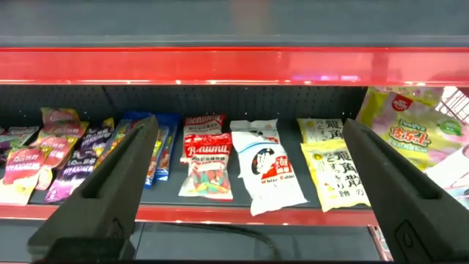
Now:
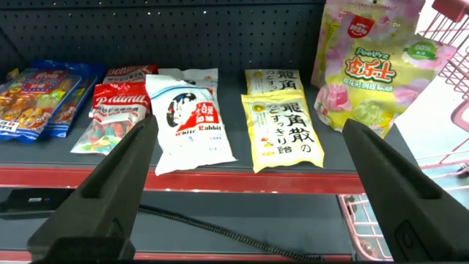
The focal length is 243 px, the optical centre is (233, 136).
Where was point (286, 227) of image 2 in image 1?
[324, 243]
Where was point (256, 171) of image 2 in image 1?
[324, 210]
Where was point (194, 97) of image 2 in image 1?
[273, 152]
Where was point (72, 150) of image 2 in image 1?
[179, 193]
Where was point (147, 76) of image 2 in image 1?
[232, 133]
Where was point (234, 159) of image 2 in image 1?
[306, 200]
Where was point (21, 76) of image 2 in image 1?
[121, 127]
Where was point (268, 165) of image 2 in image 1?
[334, 206]
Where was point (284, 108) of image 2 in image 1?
[338, 157]
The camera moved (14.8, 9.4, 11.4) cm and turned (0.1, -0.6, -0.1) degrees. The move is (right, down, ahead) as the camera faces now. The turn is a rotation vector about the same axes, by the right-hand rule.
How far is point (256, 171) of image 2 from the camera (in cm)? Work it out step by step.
In image 1: (324, 210)
Lens distortion: small
Without the rotation = (324, 210) rotated by (-0.1, 0.6, 0.1) degrees = (327, 211)
Parallax in x = 327 - 256 = 71 px
Pixels from centre = 327 - 233 = 94 px
Depth = (focal length × move right - pixels from centre × move ahead) / parallax = (243 × 14.8 - 94 × 11.4) / 71 = (3596.4 - 1071.6) / 71 = 2524.8 / 71 = 35.6 cm
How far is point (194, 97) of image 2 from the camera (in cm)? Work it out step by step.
In image 1: (273, 152)
Lens distortion: small
Without the rotation = (273, 152) rotated by (-0.1, 0.6, 0.1) degrees = (276, 153)
Parallax in x = 276 - 194 = 82 px
Pixels from centre = 276 - 233 = 43 px
Depth = (focal length × move right - pixels from centre × move ahead) / parallax = (243 × 14.8 - 43 × 11.4) / 82 = (3596.4 - 490.2) / 82 = 3106.2 / 82 = 37.9 cm
